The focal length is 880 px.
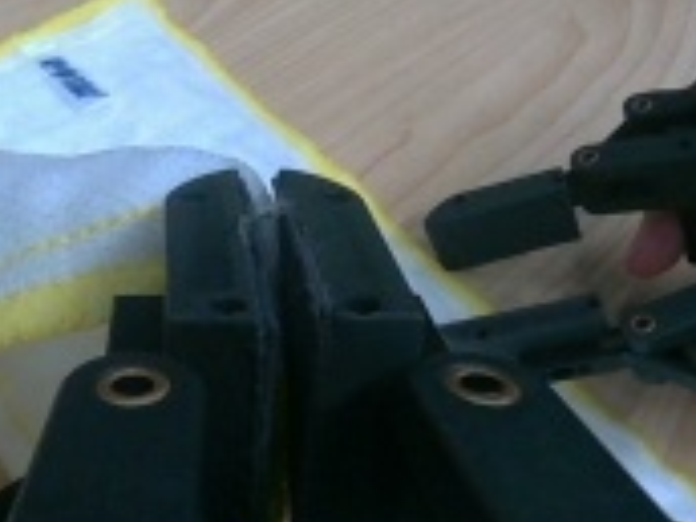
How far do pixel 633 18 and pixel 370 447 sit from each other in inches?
14.97

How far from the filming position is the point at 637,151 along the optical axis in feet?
0.85

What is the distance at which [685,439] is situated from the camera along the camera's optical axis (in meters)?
0.27

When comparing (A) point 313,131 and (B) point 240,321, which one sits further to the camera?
(A) point 313,131

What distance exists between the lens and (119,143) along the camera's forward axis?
25.8 centimetres

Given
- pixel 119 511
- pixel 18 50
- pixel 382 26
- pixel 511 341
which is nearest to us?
pixel 119 511

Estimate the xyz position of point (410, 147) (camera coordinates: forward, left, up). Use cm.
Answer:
(30.8, -2.0, 3.9)

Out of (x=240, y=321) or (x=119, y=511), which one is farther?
(x=240, y=321)

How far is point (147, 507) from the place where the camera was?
2.30 inches

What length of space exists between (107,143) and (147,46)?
1.99 inches

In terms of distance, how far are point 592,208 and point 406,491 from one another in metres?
0.20

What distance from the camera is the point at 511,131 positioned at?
13.14 inches

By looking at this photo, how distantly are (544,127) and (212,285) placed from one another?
0.28 meters

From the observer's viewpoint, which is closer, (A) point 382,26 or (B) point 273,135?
(B) point 273,135

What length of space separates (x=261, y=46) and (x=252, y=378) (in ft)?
0.82

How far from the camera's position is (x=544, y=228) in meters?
0.27

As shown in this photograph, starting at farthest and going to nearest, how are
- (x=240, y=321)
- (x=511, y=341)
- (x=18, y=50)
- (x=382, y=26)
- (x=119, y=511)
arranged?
(x=382, y=26) > (x=18, y=50) > (x=511, y=341) > (x=240, y=321) > (x=119, y=511)

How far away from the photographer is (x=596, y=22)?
16.02 inches

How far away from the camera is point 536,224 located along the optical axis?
26.7 centimetres

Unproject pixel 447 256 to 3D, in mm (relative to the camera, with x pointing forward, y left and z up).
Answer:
(272, -28, 1)

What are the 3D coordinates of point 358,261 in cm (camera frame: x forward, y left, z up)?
(9.0, -0.1, 0.0)

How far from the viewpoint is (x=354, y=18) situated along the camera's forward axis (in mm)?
345
